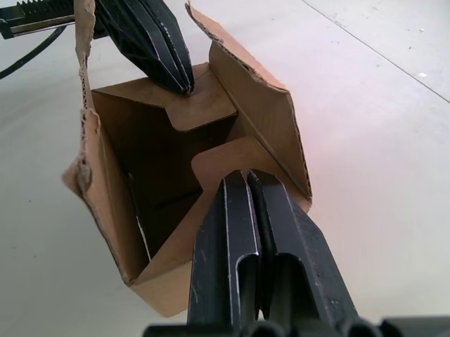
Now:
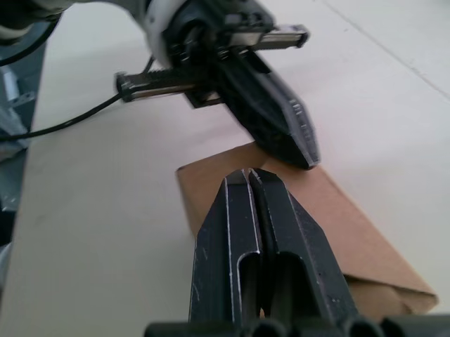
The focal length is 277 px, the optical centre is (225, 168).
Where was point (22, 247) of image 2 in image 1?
out of view
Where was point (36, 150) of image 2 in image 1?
out of view
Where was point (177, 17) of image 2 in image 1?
out of view
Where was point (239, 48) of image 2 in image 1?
out of view
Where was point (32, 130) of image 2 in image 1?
out of view
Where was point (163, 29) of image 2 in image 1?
out of view
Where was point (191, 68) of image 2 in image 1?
out of view
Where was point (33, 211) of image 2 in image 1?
out of view
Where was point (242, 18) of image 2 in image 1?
out of view
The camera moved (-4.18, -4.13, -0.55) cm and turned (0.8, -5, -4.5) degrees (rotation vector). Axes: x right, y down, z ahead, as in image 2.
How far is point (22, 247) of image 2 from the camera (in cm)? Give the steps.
In image 1: out of view, so can't triangulate
Depth by eye ≈ 19.2 cm
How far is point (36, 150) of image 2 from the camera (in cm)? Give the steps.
In image 1: out of view, so can't triangulate
Depth by eye ≈ 25.0 cm
